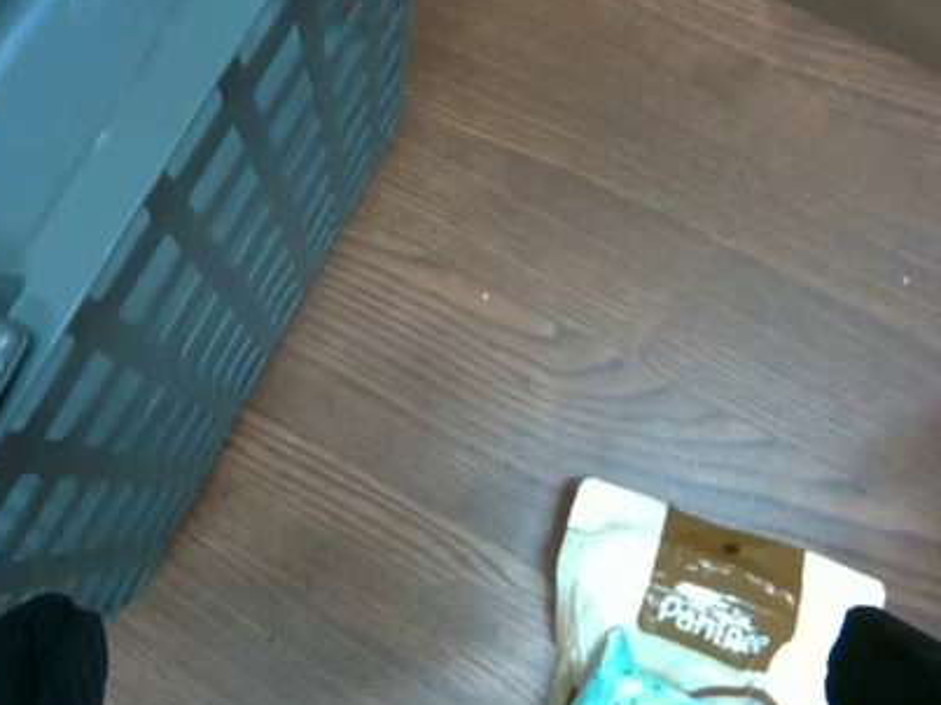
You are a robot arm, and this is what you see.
By how much, and which way, is the grey plastic lattice basket at pixel (52, 141) off to the side of the gripper? Use millimeters. Answer in JSON. Positive means right.
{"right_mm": -226}
Determine how far the end effector tips are from the packet at pixel (701, 608). Use millimeters. Answer in JSON.
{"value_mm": 289}
How far above or below the gripper's pointing line is the grey plastic lattice basket at pixel (52, 141) in the wrist camera image? Use millimeters. Answer in JSON. Count up as positive.
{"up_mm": 3}
